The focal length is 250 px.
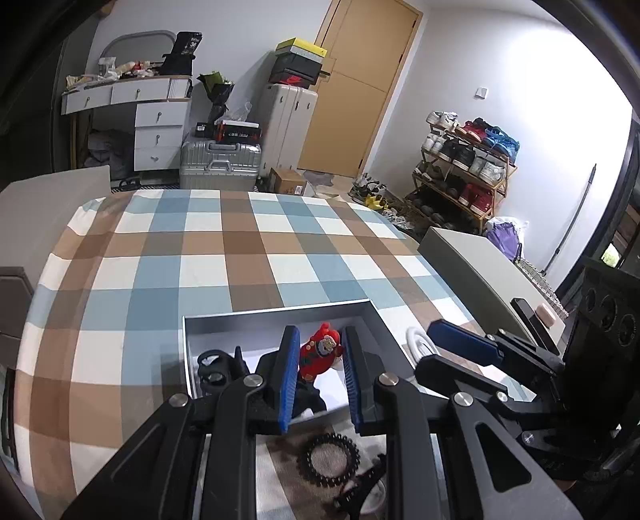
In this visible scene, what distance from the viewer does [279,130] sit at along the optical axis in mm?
1381

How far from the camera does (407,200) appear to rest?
171.8 centimetres

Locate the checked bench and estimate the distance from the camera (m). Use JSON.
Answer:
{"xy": [200, 240], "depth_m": 0.340}

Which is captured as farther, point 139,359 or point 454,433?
point 139,359

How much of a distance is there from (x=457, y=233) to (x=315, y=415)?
63.2 centimetres

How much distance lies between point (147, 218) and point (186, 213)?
0.244ft

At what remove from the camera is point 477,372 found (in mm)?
294

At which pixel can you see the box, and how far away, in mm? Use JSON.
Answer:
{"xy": [276, 313], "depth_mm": 206}

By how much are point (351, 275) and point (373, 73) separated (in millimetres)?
2317

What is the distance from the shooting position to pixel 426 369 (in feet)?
0.353

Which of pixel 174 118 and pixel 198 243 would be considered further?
pixel 174 118

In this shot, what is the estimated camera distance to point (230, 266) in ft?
1.047

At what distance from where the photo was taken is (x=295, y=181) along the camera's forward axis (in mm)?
1421

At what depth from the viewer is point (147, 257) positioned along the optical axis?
10.95 inches

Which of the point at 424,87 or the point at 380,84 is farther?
the point at 380,84

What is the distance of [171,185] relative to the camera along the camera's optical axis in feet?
4.346

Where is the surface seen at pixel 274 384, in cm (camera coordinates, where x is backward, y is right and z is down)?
(-7.7, -1.6, 3.8)

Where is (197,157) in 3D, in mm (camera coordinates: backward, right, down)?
(-1124, -680, -640)

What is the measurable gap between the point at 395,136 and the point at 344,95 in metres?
0.640

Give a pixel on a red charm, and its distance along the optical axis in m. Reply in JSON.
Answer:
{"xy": [322, 353], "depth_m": 0.116}
